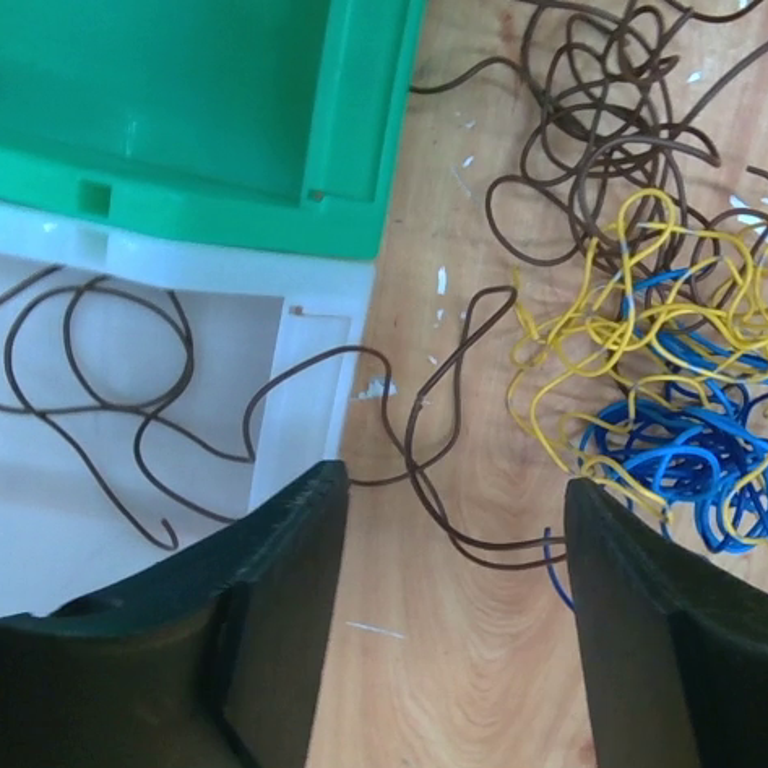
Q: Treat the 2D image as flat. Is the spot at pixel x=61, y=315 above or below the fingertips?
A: above
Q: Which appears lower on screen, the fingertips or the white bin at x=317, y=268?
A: the fingertips
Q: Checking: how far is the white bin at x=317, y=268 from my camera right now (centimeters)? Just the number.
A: 17.0
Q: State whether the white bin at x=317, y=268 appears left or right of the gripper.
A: left
